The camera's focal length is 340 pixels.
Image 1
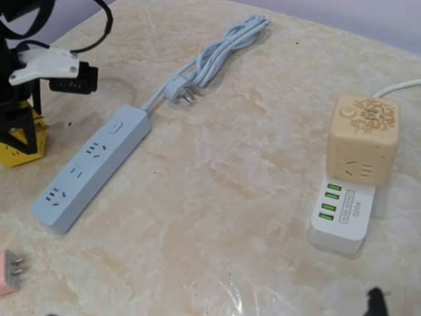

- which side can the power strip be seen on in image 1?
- Left.
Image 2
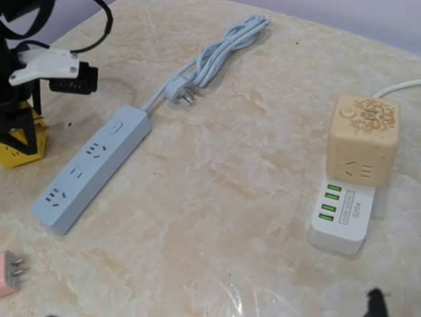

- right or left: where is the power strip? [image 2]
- Left.
